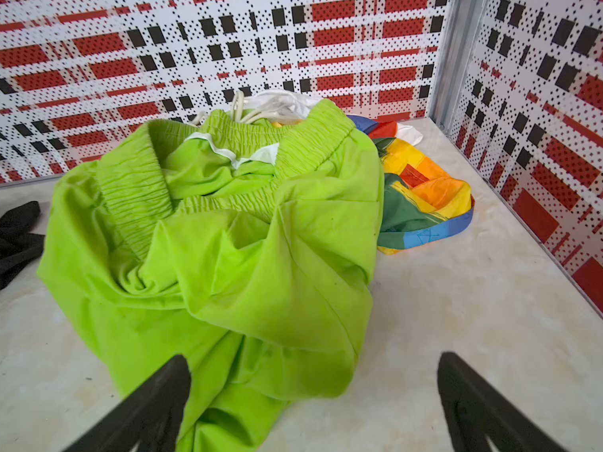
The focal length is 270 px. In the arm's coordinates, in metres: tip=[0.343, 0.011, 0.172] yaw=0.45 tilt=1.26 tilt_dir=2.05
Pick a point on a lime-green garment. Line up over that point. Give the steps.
Lime-green garment: at (204, 260)
Going straight down, the gripper lands at: (330, 445)
Offset right in the image ≈ -0.072 m
Offset up in the image ≈ 0.074 m
Image right, in the arm's axes = (cos(yaw), sin(yaw)) = (cos(0.45), sin(0.45)) = (0.900, 0.435)
Image up, in the arm's axes = (-sin(yaw), cos(yaw)) = (-0.435, 0.900)
Move = offset right × image right + offset up × image up = -0.072 × (0.900, 0.435) + 0.074 × (-0.435, 0.900) = (-0.097, 0.035) m
Goal = tip + move = (0.343, 0.011) + (-0.097, 0.035) = (0.246, 0.046) m
Distance to move = √((-0.097)² + 0.035²) = 0.103 m
Already lined up (within 0.02 m)? 0.103 ≥ 0.02, so no
